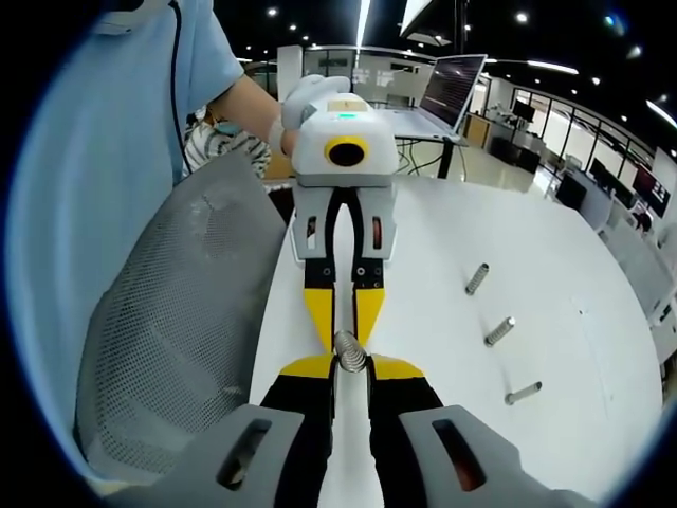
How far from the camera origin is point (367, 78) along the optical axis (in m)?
4.24

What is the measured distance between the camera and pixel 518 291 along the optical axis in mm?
304

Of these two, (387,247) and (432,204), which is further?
(432,204)

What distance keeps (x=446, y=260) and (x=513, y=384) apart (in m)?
0.23

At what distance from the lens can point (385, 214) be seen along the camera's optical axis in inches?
6.84

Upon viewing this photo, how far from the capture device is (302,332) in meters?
0.26

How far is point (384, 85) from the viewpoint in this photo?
4.26m

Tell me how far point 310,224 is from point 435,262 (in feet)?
0.83

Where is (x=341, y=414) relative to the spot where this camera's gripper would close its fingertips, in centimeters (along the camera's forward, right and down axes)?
(6.4, -1.0, 9.6)

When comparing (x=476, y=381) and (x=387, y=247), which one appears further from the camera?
(x=476, y=381)

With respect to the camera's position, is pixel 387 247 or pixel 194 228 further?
pixel 194 228

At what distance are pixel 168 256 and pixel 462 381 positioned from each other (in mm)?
358

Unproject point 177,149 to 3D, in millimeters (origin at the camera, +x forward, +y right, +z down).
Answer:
(190, -207, -134)

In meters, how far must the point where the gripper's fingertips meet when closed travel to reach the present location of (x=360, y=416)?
0.12

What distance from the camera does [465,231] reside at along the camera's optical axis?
415 millimetres

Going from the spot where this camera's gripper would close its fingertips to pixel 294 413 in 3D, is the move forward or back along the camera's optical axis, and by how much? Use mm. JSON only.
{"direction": "back", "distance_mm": 68}

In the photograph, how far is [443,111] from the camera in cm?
46.5

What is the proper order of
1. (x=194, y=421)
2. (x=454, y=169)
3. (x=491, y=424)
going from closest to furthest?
1. (x=194, y=421)
2. (x=491, y=424)
3. (x=454, y=169)

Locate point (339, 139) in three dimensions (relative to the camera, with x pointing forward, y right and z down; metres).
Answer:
(0.104, -0.004, -0.062)

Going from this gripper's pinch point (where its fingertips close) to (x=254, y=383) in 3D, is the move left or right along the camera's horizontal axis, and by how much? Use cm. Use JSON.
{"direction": "left", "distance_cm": 10.8}

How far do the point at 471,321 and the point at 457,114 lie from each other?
1.494 feet

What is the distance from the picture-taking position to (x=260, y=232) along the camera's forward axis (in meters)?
0.34

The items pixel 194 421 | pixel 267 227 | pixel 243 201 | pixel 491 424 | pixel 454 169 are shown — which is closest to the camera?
pixel 194 421

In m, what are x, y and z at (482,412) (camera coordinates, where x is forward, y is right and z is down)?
(0.179, 0.156, 0.176)

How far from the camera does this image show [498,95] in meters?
3.33

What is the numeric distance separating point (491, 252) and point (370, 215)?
0.33m

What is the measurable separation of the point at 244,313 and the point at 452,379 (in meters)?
0.27
